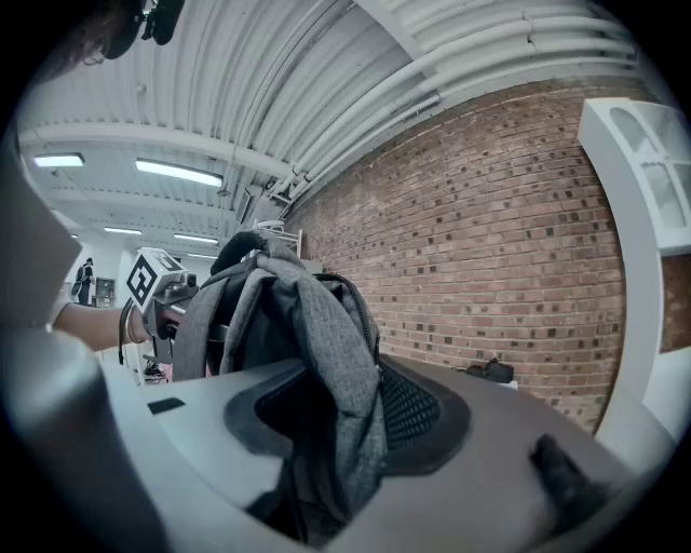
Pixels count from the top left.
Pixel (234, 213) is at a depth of 311 cm.
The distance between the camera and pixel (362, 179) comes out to 146 cm.
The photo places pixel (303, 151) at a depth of 172 cm.
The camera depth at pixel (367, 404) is 7 cm.
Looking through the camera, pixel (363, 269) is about 135 cm away.
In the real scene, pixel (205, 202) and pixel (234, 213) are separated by 68 cm, point to point.
